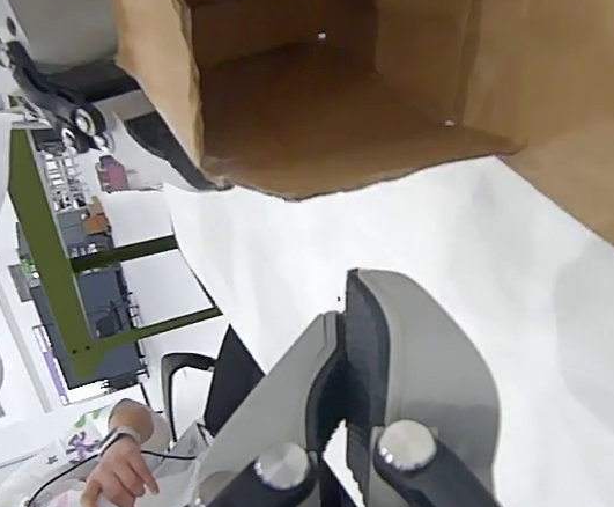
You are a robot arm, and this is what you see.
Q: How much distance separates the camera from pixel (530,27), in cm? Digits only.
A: 13
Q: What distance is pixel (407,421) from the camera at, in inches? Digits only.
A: 3
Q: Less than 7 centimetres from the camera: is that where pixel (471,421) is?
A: No
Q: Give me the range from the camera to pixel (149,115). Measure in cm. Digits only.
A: 19
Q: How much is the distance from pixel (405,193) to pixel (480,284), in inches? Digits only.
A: 2
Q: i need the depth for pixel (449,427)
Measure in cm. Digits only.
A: 9
